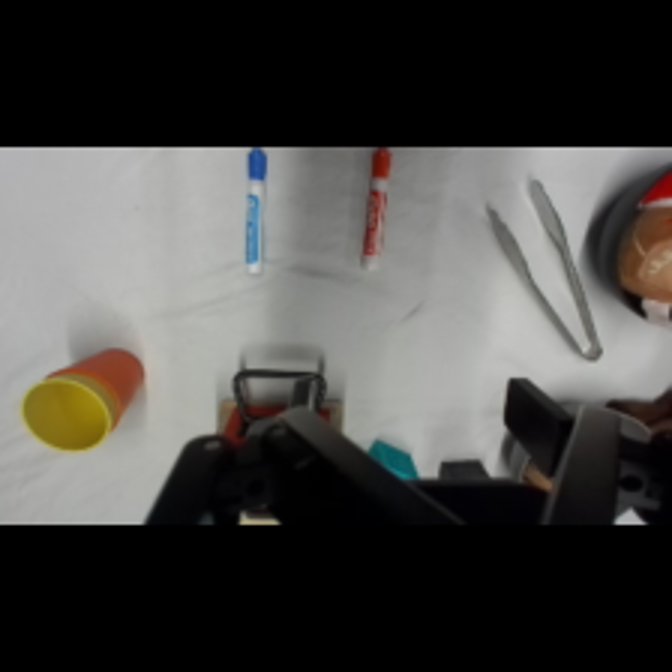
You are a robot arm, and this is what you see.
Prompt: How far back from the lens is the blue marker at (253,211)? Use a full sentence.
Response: The picture puts the blue marker at (253,211) at a depth of 38.4 cm.

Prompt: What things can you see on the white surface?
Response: Cups, two markers, tongs, a teal block, a black wire handle, and a brown and red object in something dark and round

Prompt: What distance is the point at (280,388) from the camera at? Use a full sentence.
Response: Measured from the camera, the point at (280,388) is 46.4 cm away.

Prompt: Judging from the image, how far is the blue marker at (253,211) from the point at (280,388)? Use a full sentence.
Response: From the blue marker at (253,211) to the point at (280,388) it is 21.5 cm.

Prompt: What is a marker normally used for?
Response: It is normally used for writing or drawing.

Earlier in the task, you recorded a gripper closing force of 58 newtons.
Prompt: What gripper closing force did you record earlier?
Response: I recorded a gripper closing force of 58 newtons.

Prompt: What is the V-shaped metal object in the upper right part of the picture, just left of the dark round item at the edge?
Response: A pair of metal tongs

